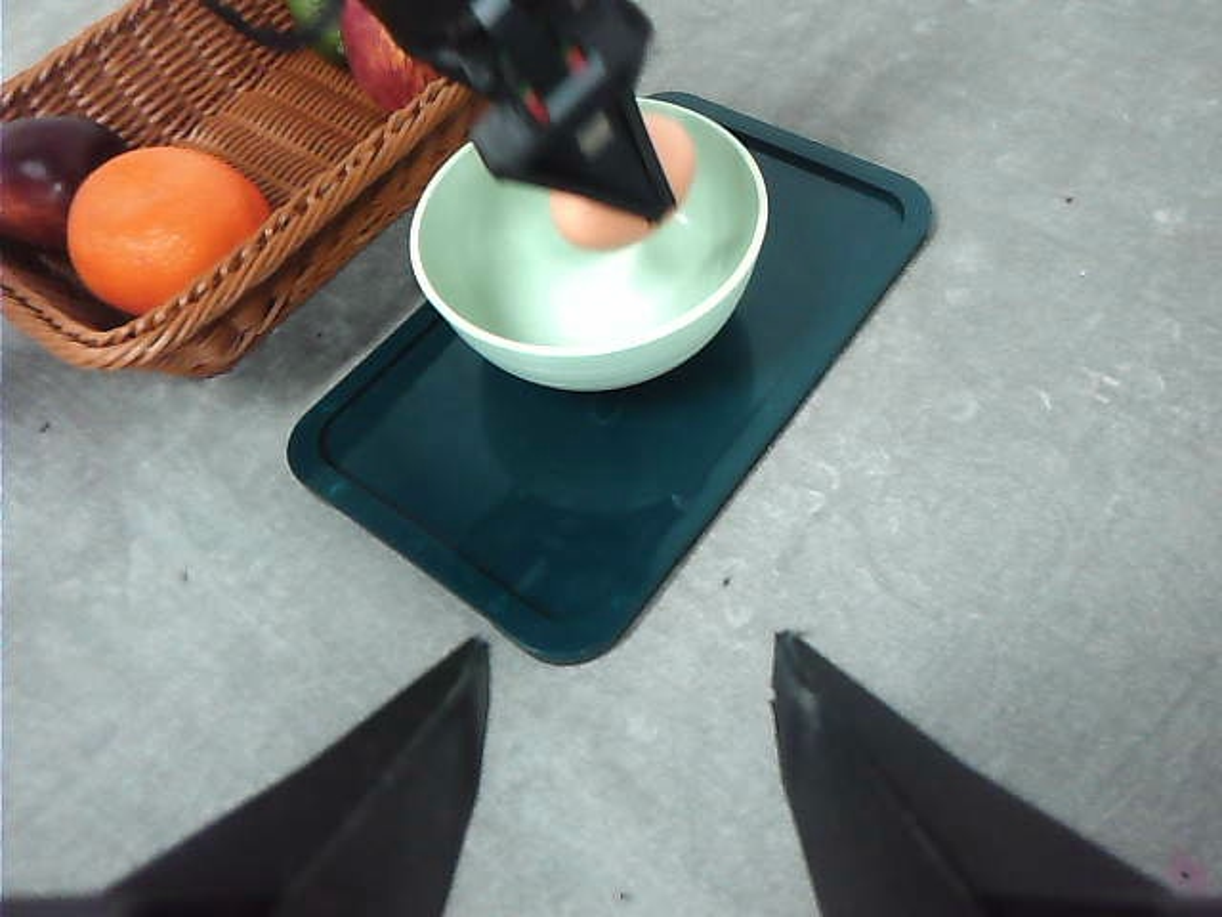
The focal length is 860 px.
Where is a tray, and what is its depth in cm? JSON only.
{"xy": [554, 505], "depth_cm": 32.7}
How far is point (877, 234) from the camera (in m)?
0.384
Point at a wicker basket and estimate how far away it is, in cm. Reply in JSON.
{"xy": [159, 71], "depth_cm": 43.5}
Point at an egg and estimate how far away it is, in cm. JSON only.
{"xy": [592, 224], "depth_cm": 31.5}
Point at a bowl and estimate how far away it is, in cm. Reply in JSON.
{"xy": [566, 316], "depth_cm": 36.9}
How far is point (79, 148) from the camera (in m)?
0.370
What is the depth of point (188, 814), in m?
0.285
